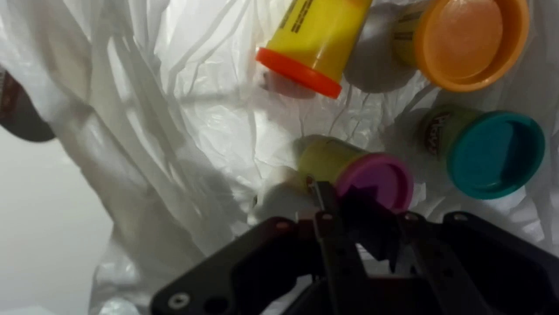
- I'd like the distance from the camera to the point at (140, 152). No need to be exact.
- Roughly 6 inches
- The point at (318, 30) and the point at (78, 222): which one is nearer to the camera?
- The point at (318, 30)
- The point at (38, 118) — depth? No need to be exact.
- Roughly 8 inches
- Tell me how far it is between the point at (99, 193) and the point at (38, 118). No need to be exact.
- Roughly 5 inches
